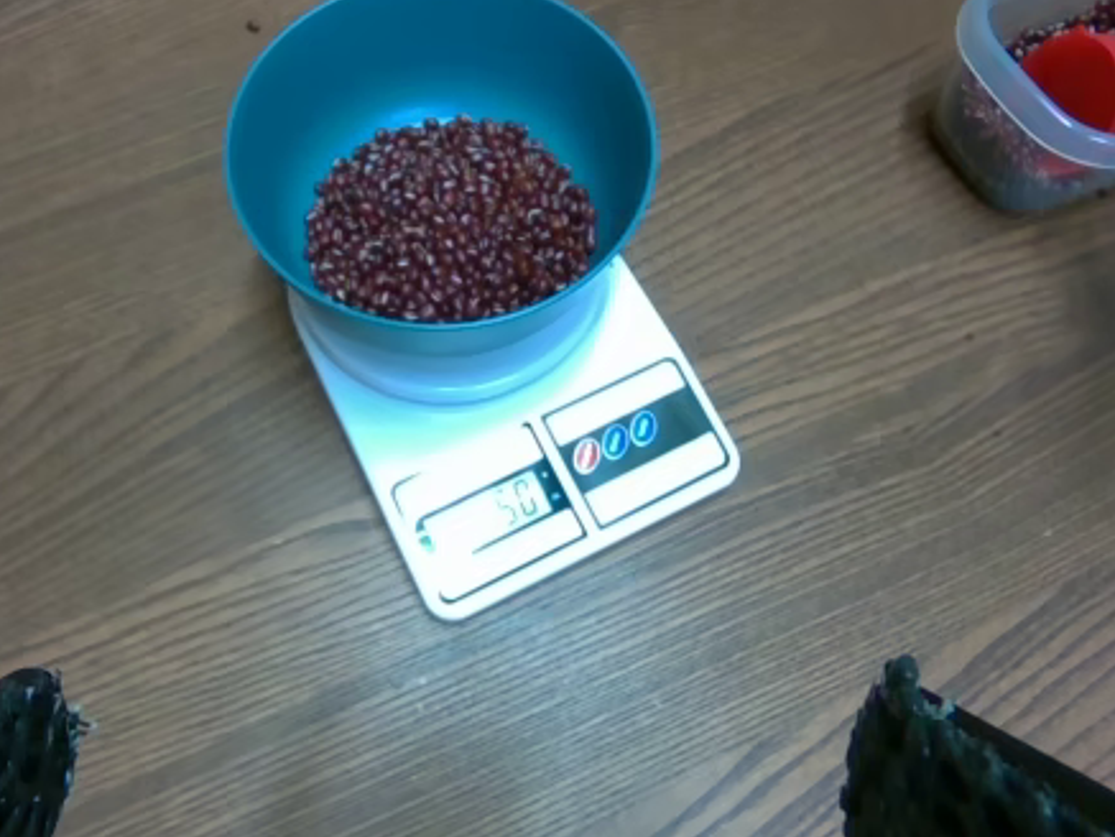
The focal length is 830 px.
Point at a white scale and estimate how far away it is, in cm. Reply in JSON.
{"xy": [537, 445], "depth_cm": 36.3}
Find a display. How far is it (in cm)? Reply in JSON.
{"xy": [509, 503], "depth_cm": 35.6}
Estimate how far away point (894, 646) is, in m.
0.353
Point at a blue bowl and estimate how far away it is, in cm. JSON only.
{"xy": [435, 44], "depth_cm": 37.1}
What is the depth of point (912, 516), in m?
0.373
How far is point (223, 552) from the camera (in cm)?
36.7
